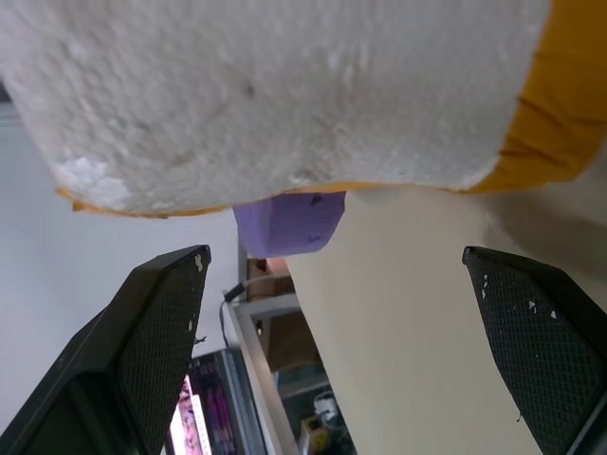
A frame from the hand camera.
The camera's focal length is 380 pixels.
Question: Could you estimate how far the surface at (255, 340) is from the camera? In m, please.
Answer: 0.927 m

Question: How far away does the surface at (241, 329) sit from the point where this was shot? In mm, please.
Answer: 925 mm

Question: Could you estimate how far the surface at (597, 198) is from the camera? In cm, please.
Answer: 7.5 cm

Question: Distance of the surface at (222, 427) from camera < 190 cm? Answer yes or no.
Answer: yes

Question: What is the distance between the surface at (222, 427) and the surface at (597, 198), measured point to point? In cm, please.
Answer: 109.7 cm

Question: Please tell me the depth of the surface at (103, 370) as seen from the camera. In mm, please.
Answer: 57 mm

